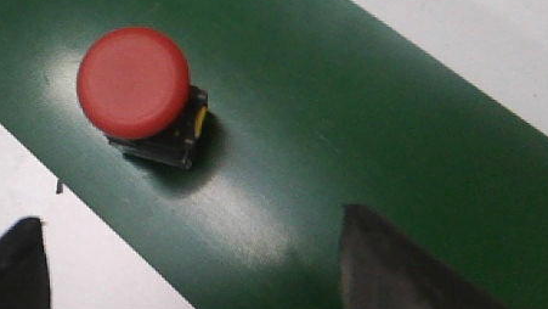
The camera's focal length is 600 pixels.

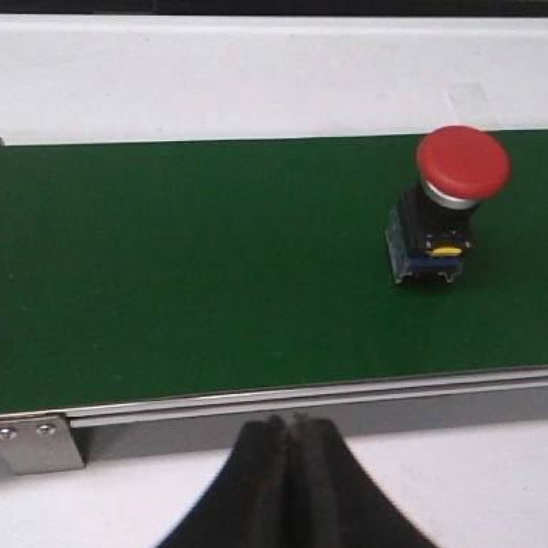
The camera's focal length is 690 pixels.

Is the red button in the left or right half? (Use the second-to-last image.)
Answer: left
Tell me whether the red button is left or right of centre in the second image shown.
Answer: right
